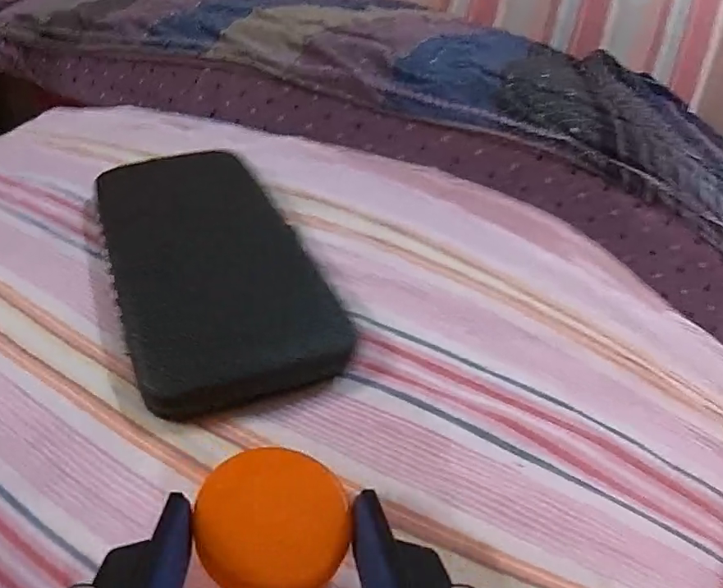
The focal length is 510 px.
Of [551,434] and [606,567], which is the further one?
[551,434]

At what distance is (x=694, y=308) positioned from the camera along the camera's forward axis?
0.619 m

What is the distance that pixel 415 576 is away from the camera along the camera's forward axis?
0.256ft

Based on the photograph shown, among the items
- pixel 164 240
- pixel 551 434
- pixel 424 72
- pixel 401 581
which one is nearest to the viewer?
pixel 401 581

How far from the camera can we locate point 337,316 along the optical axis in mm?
182

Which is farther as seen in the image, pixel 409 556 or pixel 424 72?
pixel 424 72

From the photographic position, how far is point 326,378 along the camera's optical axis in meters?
0.176

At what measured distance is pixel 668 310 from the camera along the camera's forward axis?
0.827ft

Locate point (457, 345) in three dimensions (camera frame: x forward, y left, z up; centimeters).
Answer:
(19.9, -3.8, -1.9)

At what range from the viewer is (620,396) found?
0.646 feet

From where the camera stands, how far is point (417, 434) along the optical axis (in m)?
0.165

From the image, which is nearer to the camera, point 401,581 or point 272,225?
point 401,581

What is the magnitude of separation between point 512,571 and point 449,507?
0.096ft

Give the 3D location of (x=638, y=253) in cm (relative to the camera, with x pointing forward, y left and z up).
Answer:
(62.9, -38.8, 6.9)

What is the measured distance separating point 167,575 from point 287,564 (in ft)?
0.087

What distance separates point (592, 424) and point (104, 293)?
0.663 ft

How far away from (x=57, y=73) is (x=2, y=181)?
0.831m

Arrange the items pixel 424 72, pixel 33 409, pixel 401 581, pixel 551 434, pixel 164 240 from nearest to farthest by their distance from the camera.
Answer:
pixel 401 581
pixel 33 409
pixel 551 434
pixel 164 240
pixel 424 72

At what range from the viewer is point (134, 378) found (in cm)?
15.8

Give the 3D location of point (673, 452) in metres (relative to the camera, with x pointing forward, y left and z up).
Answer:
(0.181, -0.138, -0.060)

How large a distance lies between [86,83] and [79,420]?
94.3 cm

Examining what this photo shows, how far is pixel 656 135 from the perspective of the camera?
28.35 inches

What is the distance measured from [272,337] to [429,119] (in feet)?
1.852
